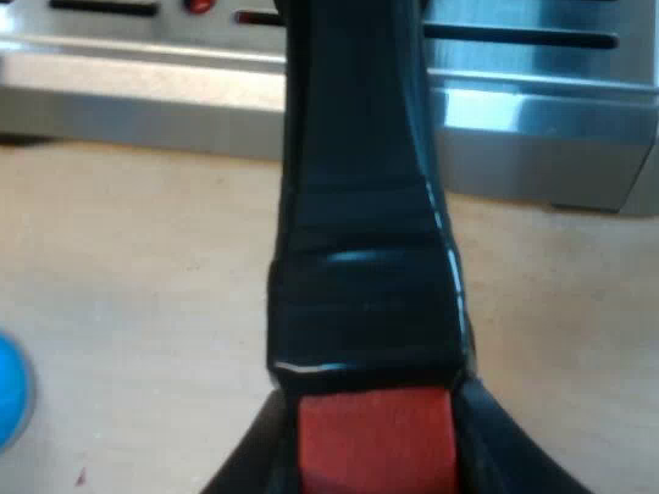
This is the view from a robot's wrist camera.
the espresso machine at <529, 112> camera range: 0.217 m
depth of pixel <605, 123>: 0.213 m
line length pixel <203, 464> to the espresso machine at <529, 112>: 0.157 m
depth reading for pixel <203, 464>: 0.256 m
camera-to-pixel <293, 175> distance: 0.104 m
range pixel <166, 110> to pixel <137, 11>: 0.032 m
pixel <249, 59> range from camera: 0.232 m
